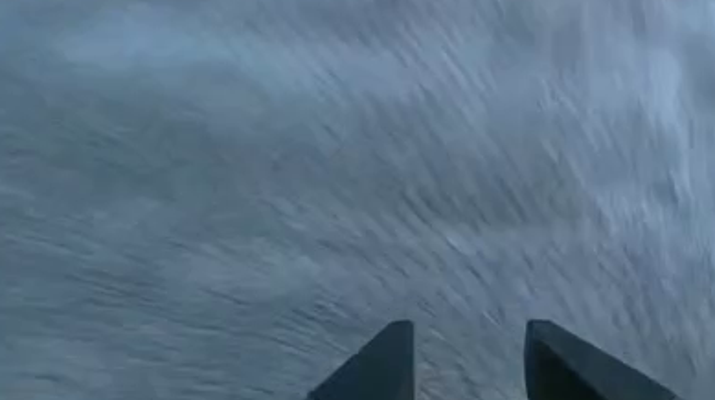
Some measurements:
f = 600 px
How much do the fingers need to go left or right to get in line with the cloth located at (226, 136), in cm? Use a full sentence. The lateral move that lines the hand up with the cloth located at (226, 136) is 7.8 centimetres to the left.
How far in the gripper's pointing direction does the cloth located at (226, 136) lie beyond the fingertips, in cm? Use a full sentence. Measured along the approach axis, the fingertips are short of the cloth located at (226, 136) by 10.9 centimetres.
